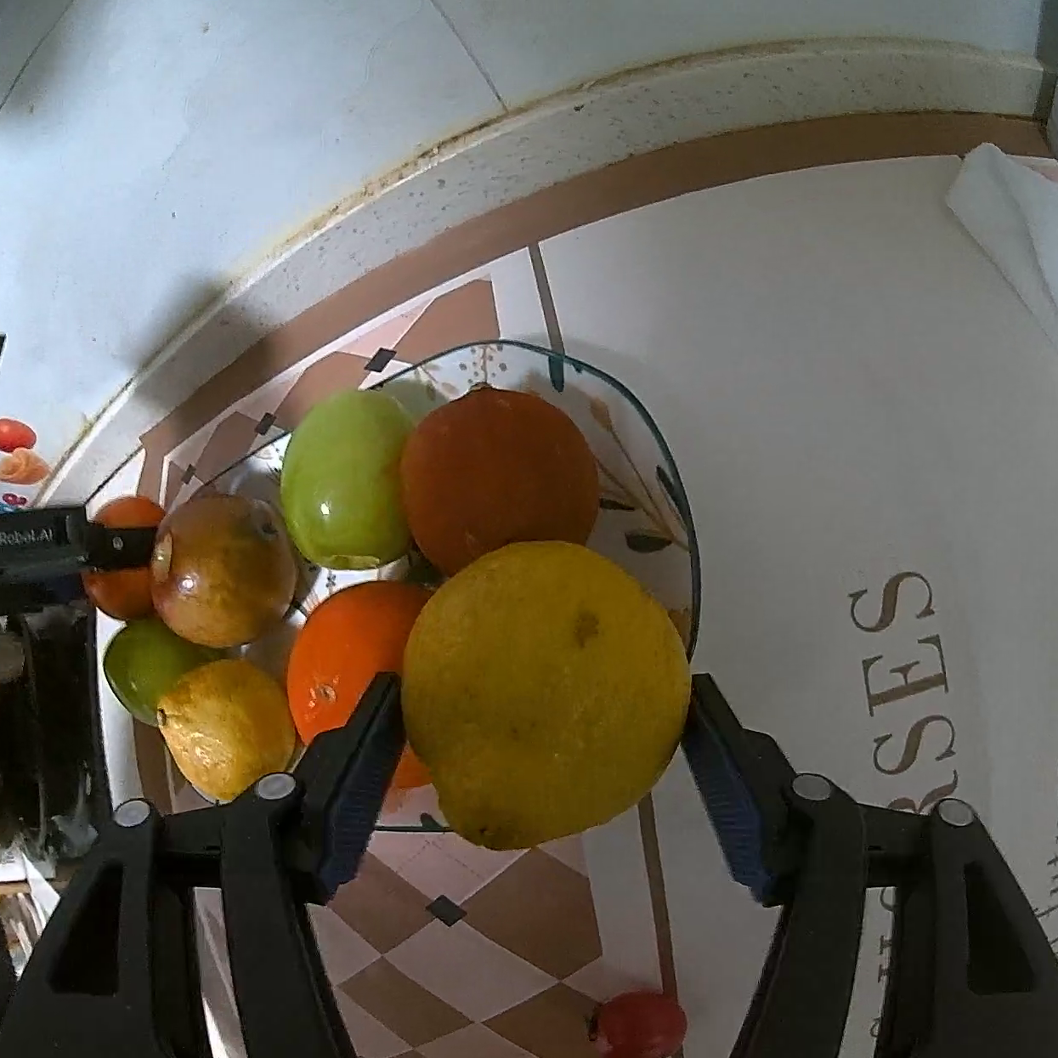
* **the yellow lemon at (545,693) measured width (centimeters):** 5
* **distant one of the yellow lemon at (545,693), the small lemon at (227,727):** small lemon
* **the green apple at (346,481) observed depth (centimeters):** 15
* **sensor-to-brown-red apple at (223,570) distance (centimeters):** 17
